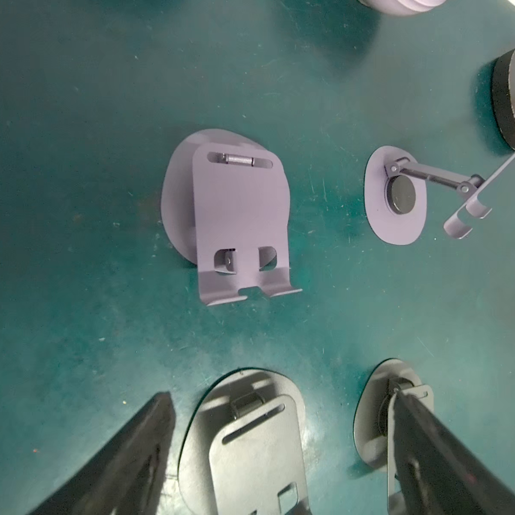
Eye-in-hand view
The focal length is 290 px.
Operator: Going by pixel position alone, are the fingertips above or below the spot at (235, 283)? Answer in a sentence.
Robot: The fingertips appear below the spot at (235, 283) in the photo.
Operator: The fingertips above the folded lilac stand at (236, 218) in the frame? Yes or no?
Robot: No.
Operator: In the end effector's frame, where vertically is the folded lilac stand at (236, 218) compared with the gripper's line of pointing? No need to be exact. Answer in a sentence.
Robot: According to the wrist camera, the folded lilac stand sits relative to the claw's center line at 3 centimeters up.
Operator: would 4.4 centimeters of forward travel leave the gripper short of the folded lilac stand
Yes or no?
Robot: Yes
